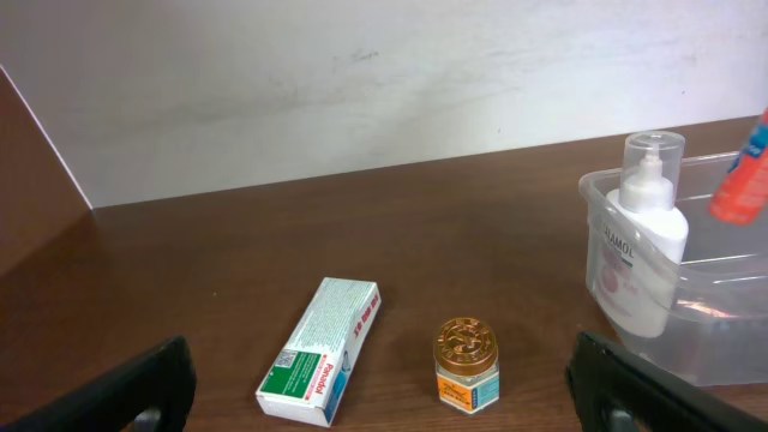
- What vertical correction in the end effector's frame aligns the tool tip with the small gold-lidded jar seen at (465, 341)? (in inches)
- down: 4.1 in
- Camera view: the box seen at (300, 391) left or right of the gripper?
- left
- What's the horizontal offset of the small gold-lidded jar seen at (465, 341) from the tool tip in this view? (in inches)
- right: 1.9 in
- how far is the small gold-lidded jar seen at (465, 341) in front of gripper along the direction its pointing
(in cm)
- ~11.2 cm
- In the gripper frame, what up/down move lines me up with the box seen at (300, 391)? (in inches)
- down: 5.5 in
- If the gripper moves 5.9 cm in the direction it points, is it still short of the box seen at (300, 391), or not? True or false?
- true
